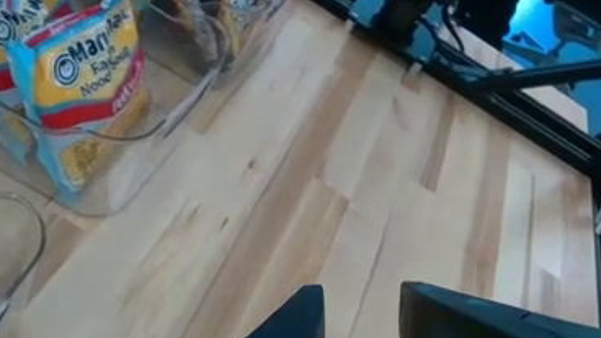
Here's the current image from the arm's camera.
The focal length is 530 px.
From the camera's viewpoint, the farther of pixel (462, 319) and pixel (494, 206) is pixel (494, 206).
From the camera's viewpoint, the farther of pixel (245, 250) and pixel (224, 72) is pixel (224, 72).
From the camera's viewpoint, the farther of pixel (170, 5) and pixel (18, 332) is pixel (170, 5).
